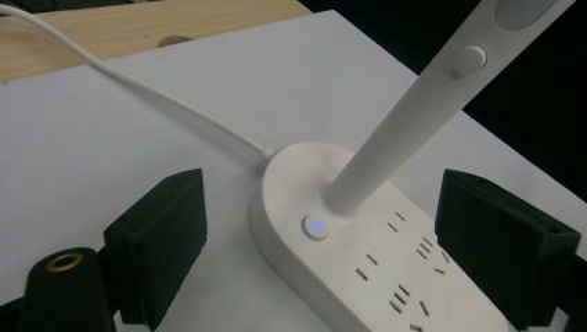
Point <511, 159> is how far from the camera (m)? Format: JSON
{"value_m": 0.370}

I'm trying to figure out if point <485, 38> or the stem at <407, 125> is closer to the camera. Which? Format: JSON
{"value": "point <485, 38>"}

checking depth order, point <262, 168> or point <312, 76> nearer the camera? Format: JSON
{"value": "point <262, 168>"}

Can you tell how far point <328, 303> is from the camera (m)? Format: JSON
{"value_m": 0.160}

